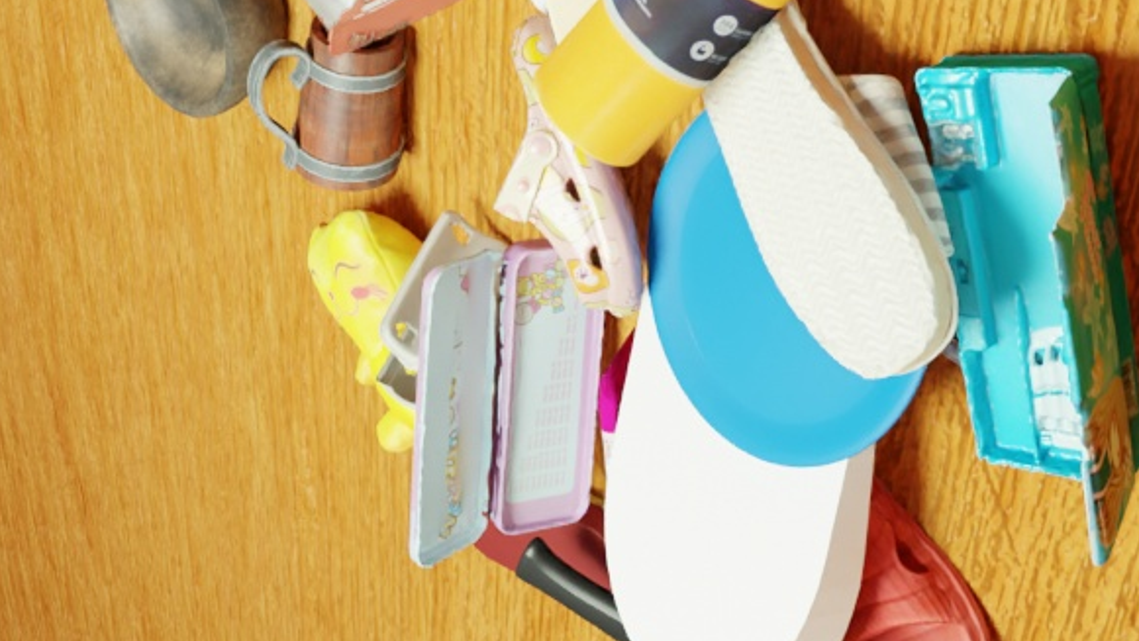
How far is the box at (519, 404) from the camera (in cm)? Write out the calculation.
Opposite edges: (517, 245), (513, 537)
Real size: about 19.4 cm
Size in pixels = sqrt((517 - 513)^2 + (537 - 245)^2) = 292 px
Focal length: about 1800 px
Distance = focal length * real size / size in pixels = 1800 * 19.4 / 292 = 119.6 cm
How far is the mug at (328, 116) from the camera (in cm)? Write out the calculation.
Opposite edges: (322, 26), (322, 186)
Real size: about 11.3 cm
Size in pixels = 186 - 26 = 160 px
Distance = focal length * real size / size in pixels = 1800 * 11.3 / 160 = 127.1 cm
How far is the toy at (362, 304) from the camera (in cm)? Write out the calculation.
Opposite edges: (391, 219), (393, 453)
Real size: about 17.5 cm
Size in pixels = sqrt((393 - 391)^2 + (453 - 219)^2) = 234 px
Distance = focal length * real size / size in pixels = 1800 * 17.5 / 234 = 134.6 cm
